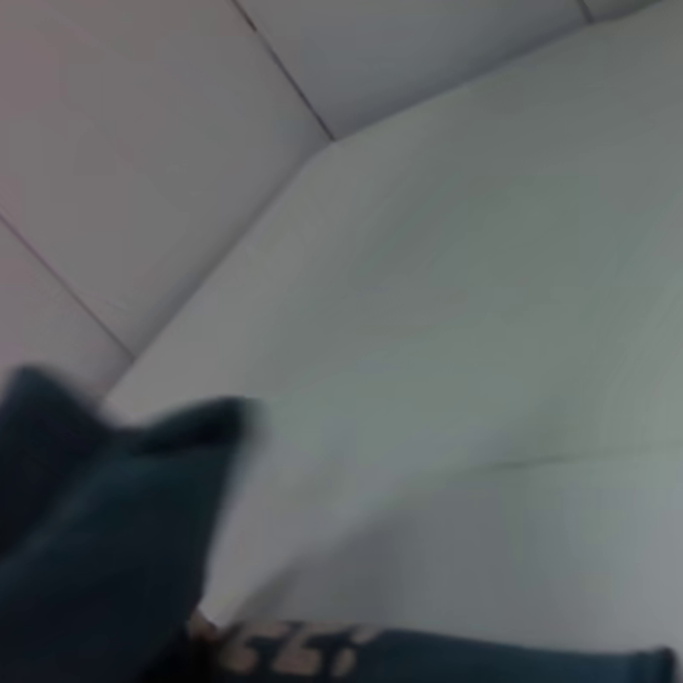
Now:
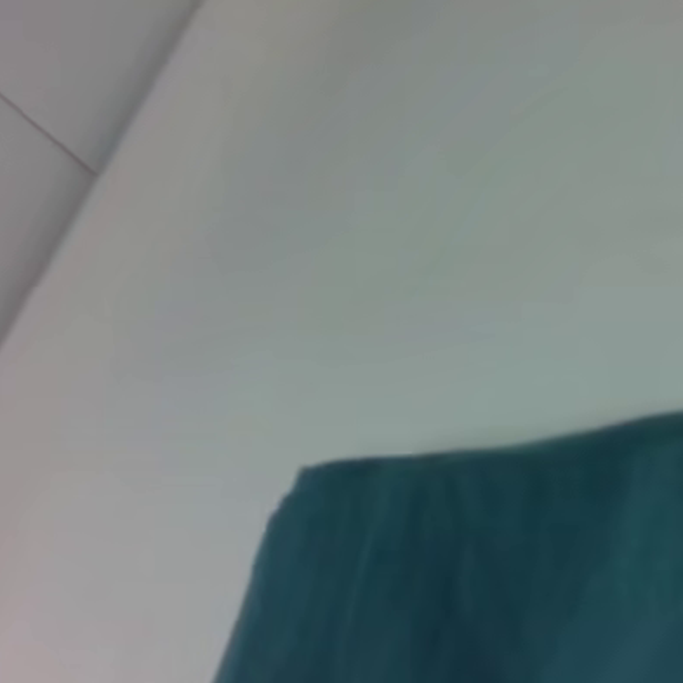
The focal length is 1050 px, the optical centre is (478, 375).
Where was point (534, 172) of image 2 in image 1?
[443, 412]
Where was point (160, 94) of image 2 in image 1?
[197, 296]
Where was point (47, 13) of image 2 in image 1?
[116, 224]
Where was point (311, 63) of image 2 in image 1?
[314, 294]
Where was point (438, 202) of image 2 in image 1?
[376, 423]
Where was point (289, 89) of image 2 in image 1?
[293, 312]
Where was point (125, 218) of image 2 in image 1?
[148, 396]
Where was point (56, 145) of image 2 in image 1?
[104, 328]
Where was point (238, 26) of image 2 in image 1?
[268, 252]
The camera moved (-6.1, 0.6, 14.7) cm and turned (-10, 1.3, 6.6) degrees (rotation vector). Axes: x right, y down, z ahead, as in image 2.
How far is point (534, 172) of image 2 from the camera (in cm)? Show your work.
Match in image 1: (443, 412)
Lens distortion: small
Corrected for the turn = (443, 412) rotated by (10, -1.3, -6.6) degrees = (413, 233)
Shift in x = 413 - 534 = -121 px
Pixels from centre = 413 - 478 = -65 px
Depth = (focal length * move right - pixels from centre * move ahead) / shift = (1050 * (-6.1) - (-65) * 14.7) / (-121) = (-6405 - (-955.5)) / (-121) = -5449.5 / (-121) = 45.0 cm
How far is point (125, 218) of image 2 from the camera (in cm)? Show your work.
Match in image 1: (148, 396)
Lens distortion: small
Corrected for the turn = (148, 396) rotated by (10, -1.3, -6.6) degrees = (113, 251)
Shift in y = 251 - 218 = 33 px
Pixels from centre = 251 - 375 = -124 px
Depth = (focal length * move down - pixels from centre * move ahead) / shift = (1050 * 0.6 - (-124) * 14.7) / 33 = (630 - (-1822.8)) / 33 = 2452.8 / 33 = 74.3 cm
